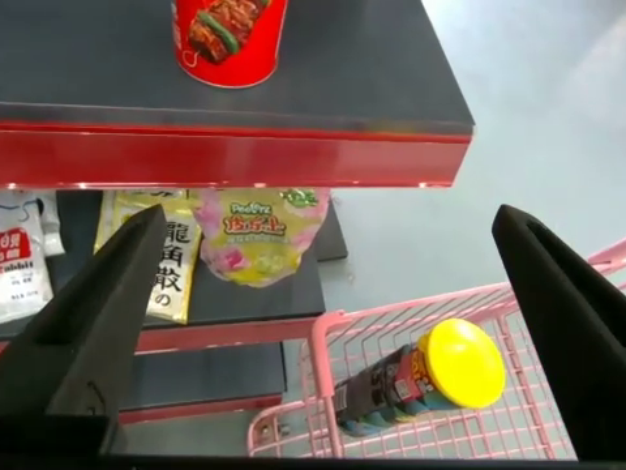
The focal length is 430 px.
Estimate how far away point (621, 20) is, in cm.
236.0
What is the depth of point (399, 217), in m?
1.421
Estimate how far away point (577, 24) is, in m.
2.291
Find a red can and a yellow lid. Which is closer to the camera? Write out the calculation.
Red can: pixel (227, 30), depth ≈ 21.9 cm
Yellow lid: pixel (466, 366), depth ≈ 32.8 cm
Compare the depths: 21.9 < 32.8
Answer: red can
